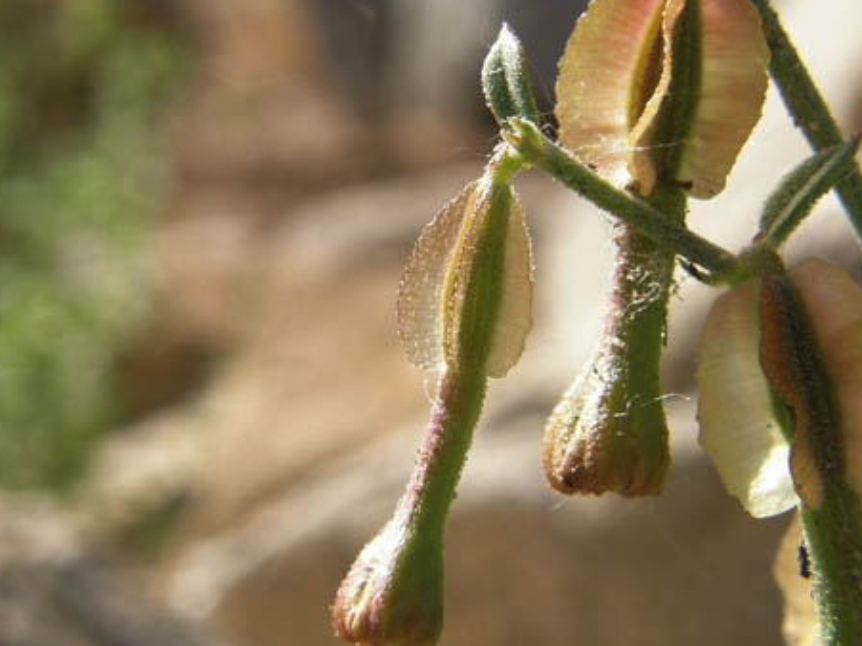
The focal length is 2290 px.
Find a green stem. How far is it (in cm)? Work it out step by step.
Pixel: (620, 201)
Endpoints: (505, 129), (734, 276)
Size in the image = √((734 - 505)² + (276 - 129)²) = 272 px
Real size ≈ 1.1 cm
Distance from the camera = focal length · real size / size in the image = 2290 · 1.1 / 272 = 9.3 cm
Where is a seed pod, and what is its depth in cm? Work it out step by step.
Pixel: (467, 352)
Endpoints: (383, 643), (501, 165)
Size in the image = √((501 - 383)² + (643 - 165)²) = 492 px
Real size ≈ 2.0 cm
Distance from the camera = focal length · real size / size in the image = 2290 · 2.0 / 492 = 9.3 cm
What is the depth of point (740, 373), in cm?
9.3
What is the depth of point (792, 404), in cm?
9.2
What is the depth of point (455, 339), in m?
0.094
